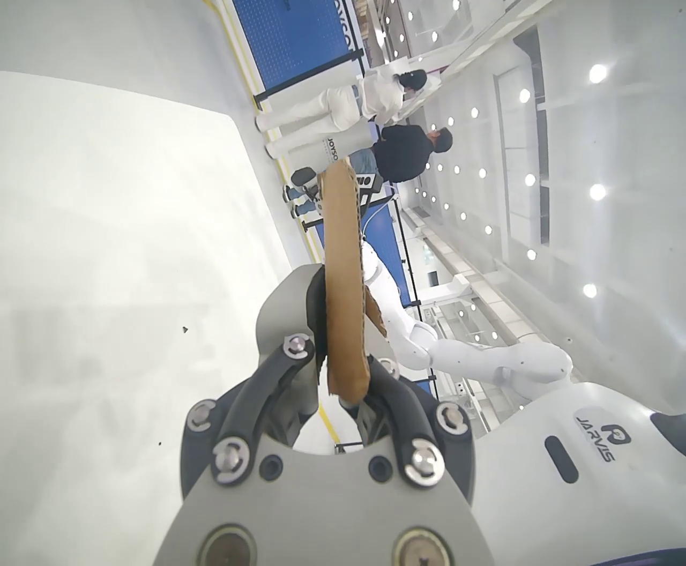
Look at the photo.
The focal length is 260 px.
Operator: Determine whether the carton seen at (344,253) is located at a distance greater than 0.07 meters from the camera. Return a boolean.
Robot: true
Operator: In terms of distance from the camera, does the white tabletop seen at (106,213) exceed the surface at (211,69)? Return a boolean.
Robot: false
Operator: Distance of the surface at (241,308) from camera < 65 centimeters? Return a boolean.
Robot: true
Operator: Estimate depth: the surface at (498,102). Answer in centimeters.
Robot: 381.4 centimeters
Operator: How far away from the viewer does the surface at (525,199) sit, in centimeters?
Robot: 393.0 centimeters
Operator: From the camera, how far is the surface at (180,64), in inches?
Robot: 58.6 inches
